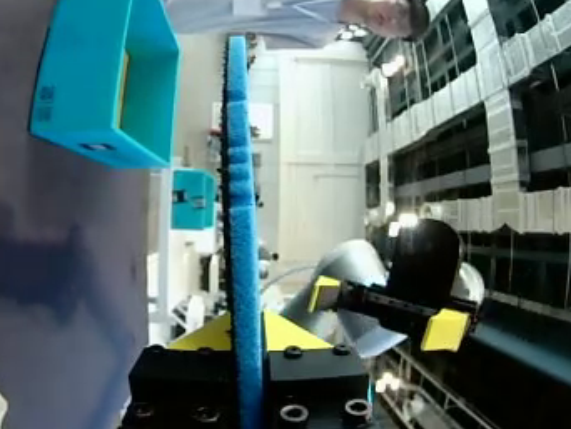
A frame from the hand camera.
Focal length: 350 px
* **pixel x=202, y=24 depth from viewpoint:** 3.8 ft
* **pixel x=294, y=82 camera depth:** 23.7 ft
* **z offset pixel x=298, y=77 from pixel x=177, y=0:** 20.4 ft
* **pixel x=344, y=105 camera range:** 24.4 ft
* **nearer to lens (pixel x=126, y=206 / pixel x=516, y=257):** pixel x=126, y=206
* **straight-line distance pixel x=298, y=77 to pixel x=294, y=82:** 0.5 ft
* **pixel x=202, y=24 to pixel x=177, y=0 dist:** 0.5 ft
